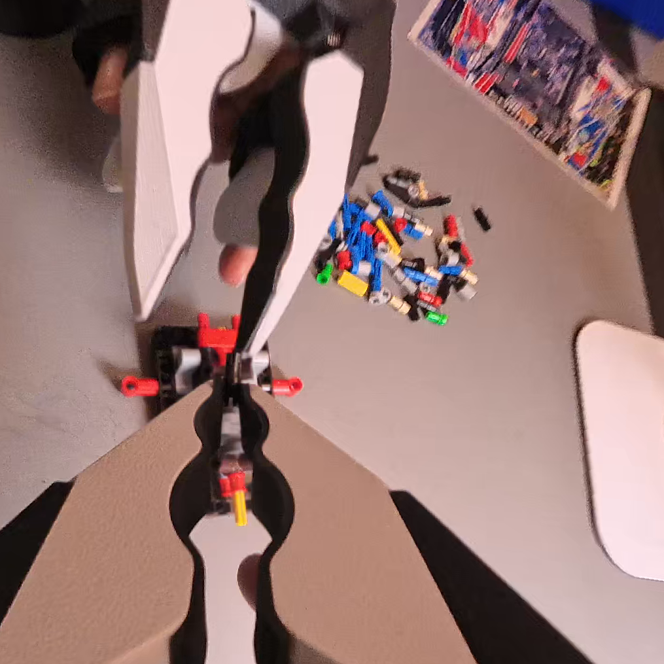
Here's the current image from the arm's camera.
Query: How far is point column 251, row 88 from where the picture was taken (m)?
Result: Around 0.217m.
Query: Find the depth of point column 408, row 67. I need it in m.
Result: Around 0.425m.
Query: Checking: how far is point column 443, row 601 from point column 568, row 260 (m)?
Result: Around 0.388m.
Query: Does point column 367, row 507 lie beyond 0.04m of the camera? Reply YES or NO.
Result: YES.
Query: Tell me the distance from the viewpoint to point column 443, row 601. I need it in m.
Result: Around 0.072m.
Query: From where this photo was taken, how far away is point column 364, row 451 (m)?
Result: Around 0.274m.
